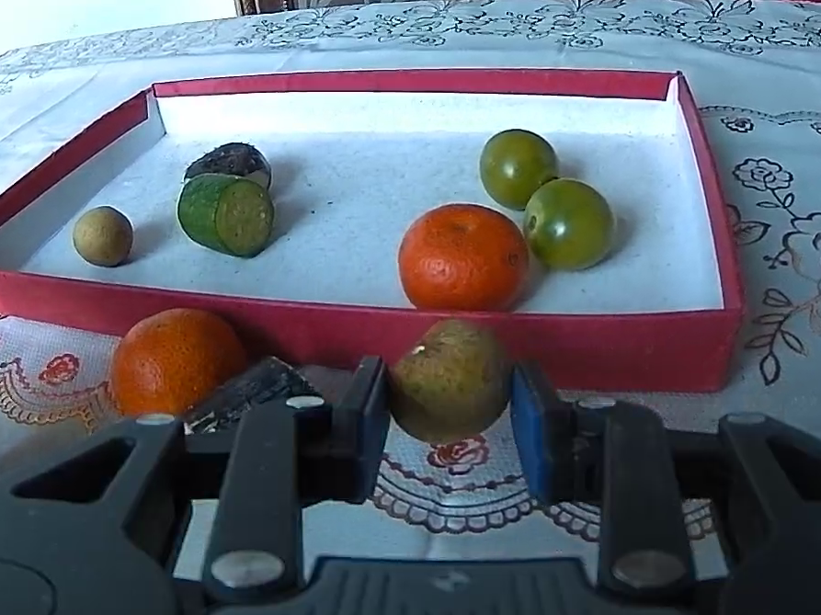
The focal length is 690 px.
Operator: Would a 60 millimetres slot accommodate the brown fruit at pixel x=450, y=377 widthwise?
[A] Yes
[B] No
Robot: A
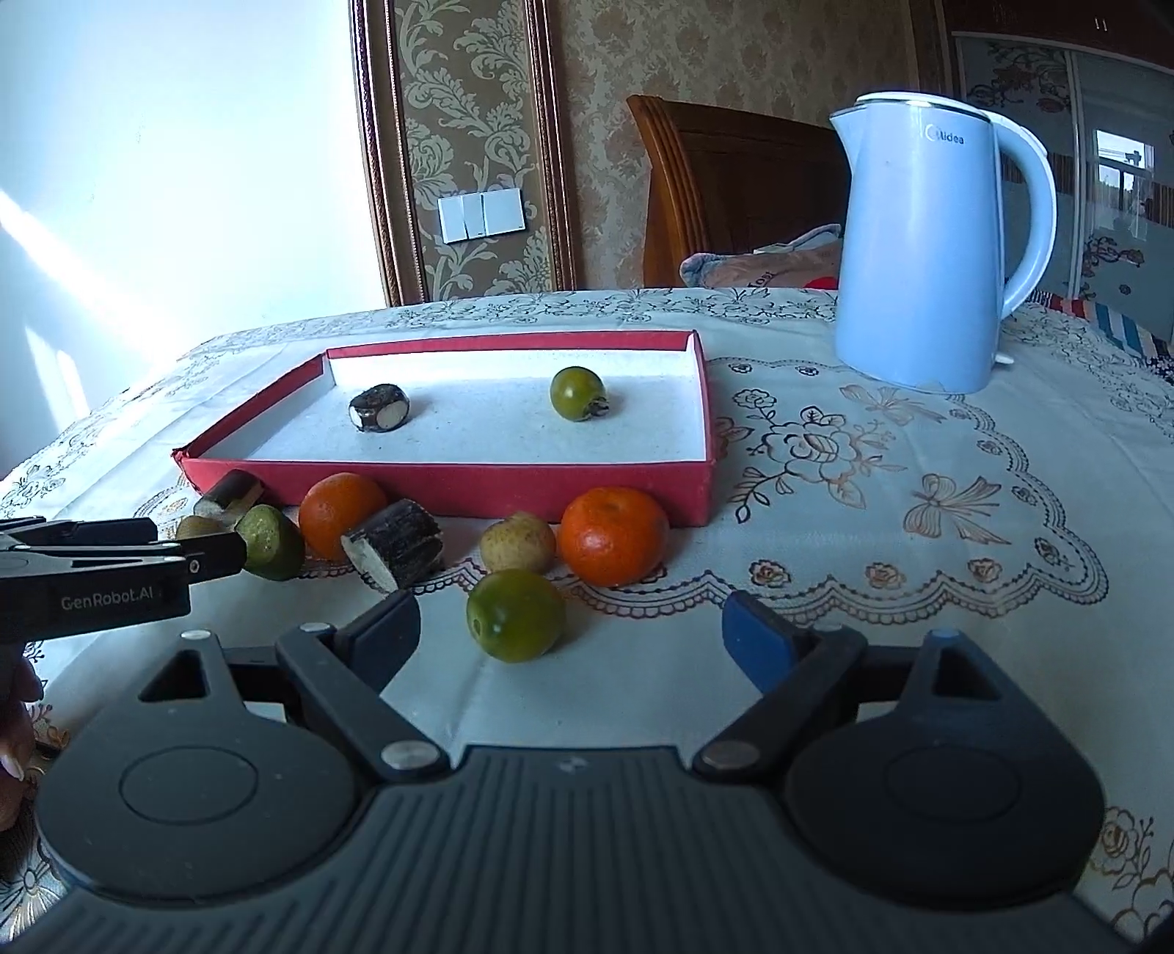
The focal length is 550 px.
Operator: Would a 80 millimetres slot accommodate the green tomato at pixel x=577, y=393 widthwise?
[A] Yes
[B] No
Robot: A
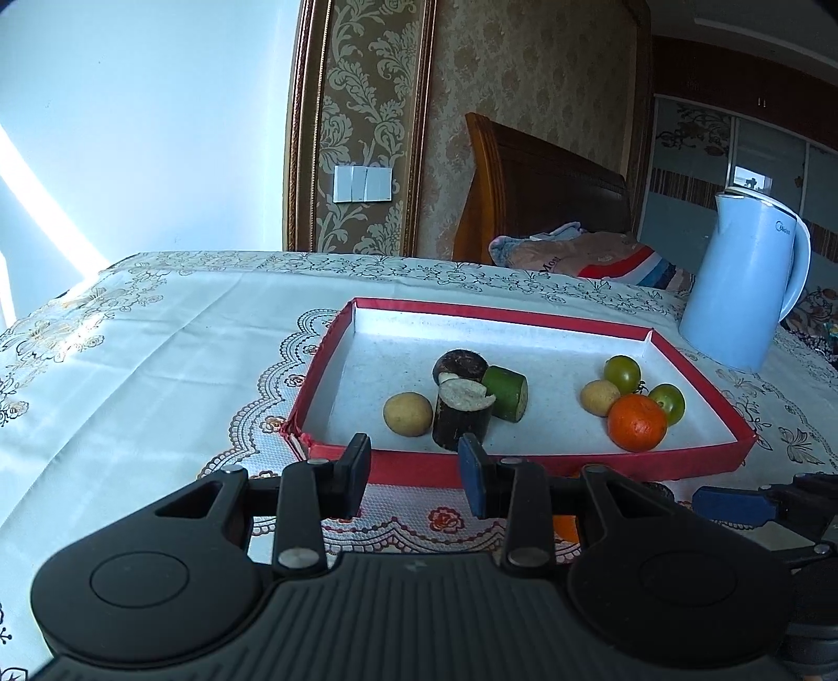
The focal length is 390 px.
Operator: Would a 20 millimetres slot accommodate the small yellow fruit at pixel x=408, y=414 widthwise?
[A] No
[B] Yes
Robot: A
